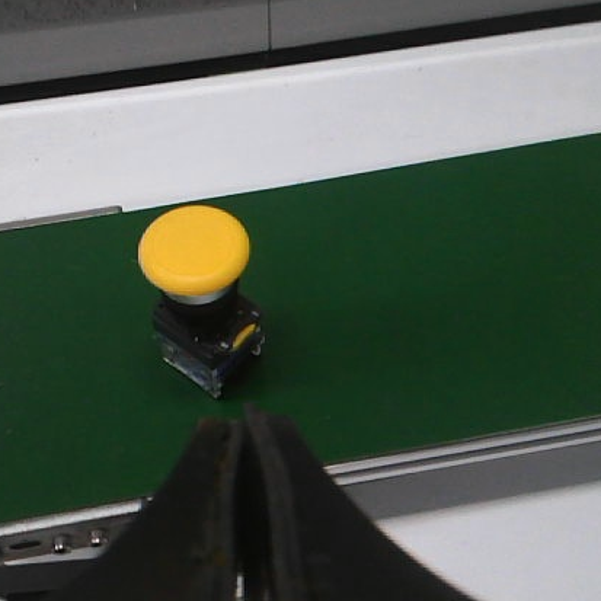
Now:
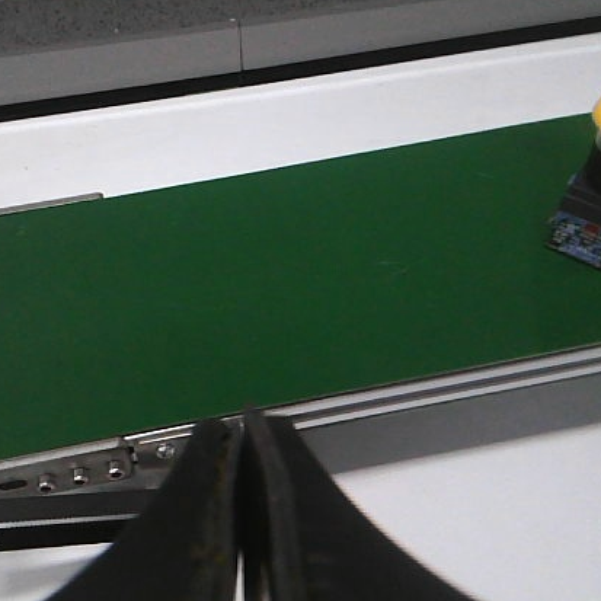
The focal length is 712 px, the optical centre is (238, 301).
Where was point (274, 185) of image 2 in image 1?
[309, 201]
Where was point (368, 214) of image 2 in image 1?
[413, 239]
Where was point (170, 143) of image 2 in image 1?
[191, 132]
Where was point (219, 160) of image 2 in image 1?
[243, 154]
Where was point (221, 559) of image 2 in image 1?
on the gripper
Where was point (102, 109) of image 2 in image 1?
[116, 91]
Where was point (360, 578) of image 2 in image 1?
on the gripper
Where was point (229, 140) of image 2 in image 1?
[254, 130]
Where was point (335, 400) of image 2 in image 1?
[377, 462]
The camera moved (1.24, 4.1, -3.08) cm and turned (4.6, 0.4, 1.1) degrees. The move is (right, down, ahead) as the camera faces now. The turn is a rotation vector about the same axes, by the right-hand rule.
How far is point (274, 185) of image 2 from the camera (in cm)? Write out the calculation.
Match in image 1: (309, 201)
Lens distortion: small
With the camera's turn undone = (309, 201) rotated by (-4.6, -0.4, -1.1) degrees = (302, 258)
Shift in y = 258 - 185 = 73 px
Pixels from centre = 258 - 301 = -43 px
Depth = (focal length * move down - pixels from centre * move ahead) / shift = (712 * 4.1 - (-43) * (-3.08)) / 73 = (2919.2 - 132.44) / 73 = 2786.76 / 73 = 38.2 cm
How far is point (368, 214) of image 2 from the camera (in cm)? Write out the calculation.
Match in image 1: (413, 239)
Lens distortion: small
With the camera's turn undone = (413, 239) rotated by (-4.6, -0.4, -1.1) degrees = (406, 293)
Shift in y = 293 - 214 = 79 px
Pixels from centre = 293 - 301 = -8 px
Depth = (focal length * move down - pixels from centre * move ahead) / shift = (712 * 4.1 - (-8) * (-3.08)) / 79 = (2919.2 - 24.64) / 79 = 2894.56 / 79 = 36.6 cm
